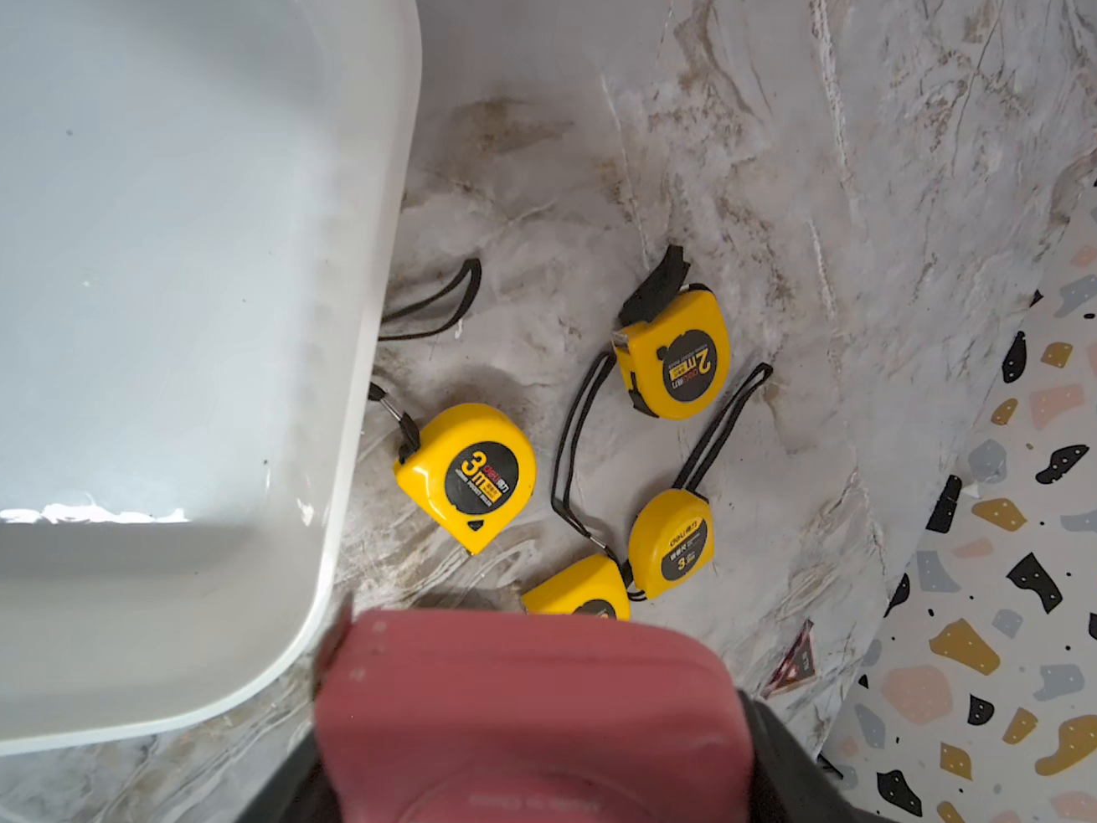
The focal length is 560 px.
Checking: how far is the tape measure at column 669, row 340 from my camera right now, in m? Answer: 0.280
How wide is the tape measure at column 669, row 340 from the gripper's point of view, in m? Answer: 0.060
